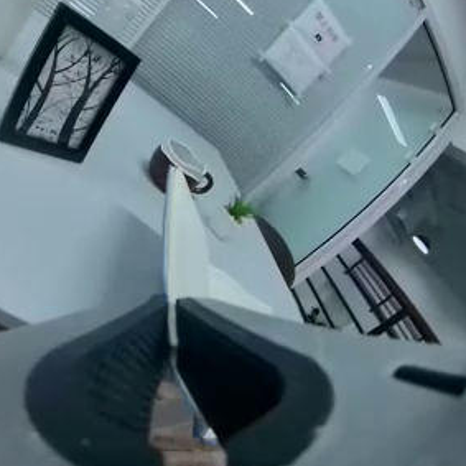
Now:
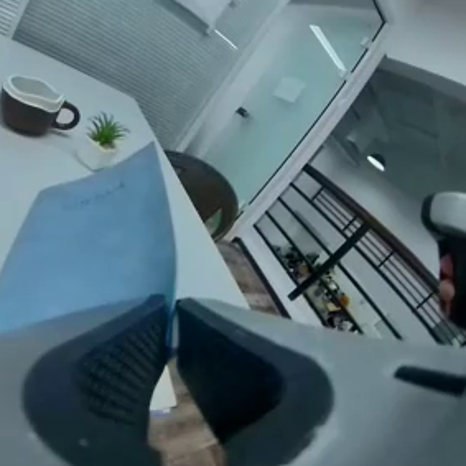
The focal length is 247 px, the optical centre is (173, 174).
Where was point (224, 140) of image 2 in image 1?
[284, 202]
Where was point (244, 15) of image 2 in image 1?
[329, 88]
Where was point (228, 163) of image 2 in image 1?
[284, 225]
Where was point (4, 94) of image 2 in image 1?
[159, 154]
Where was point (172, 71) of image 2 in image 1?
[253, 130]
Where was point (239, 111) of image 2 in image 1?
[299, 171]
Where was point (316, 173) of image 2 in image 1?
[362, 246]
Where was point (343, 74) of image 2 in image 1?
[408, 156]
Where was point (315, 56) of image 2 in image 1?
[383, 132]
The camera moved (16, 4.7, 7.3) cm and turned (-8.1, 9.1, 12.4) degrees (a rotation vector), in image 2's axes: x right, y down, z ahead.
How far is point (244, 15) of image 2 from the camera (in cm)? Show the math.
In image 1: (329, 88)
Lens distortion: too large to triangulate
Estimated depth ≈ 117.3 cm
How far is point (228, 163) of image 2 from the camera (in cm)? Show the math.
In image 1: (284, 225)
Lens distortion: too large to triangulate
Estimated depth ≈ 238.3 cm
